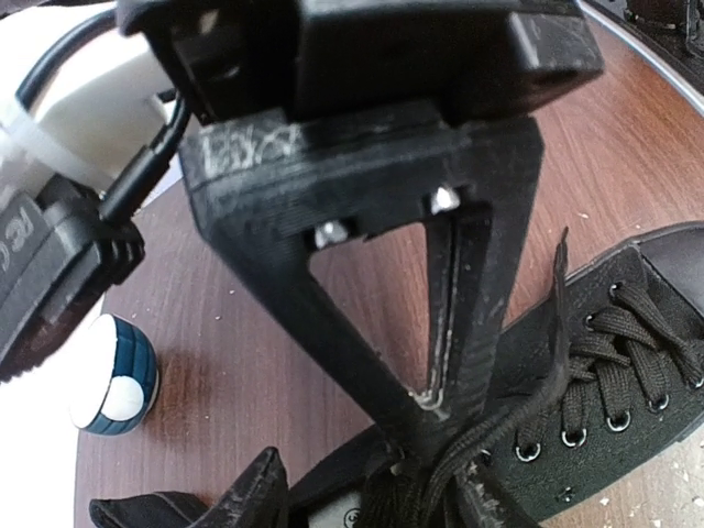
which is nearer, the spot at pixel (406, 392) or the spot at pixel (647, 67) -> the spot at pixel (406, 392)
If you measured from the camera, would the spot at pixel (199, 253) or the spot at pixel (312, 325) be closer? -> the spot at pixel (312, 325)
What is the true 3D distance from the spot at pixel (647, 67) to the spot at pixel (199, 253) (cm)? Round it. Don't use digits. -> forty-four centimetres
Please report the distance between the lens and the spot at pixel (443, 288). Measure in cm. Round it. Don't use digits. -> nine centimetres
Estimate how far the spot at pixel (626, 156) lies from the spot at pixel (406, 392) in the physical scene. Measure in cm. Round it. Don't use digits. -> twenty-one centimetres
